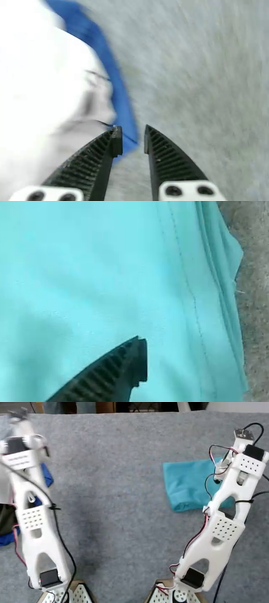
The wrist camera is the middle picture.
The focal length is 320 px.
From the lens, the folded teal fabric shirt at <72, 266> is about 16.9 cm away.
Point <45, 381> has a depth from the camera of 18.5 cm.
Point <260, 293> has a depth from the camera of 16.5 cm.
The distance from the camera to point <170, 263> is 16.0 cm.
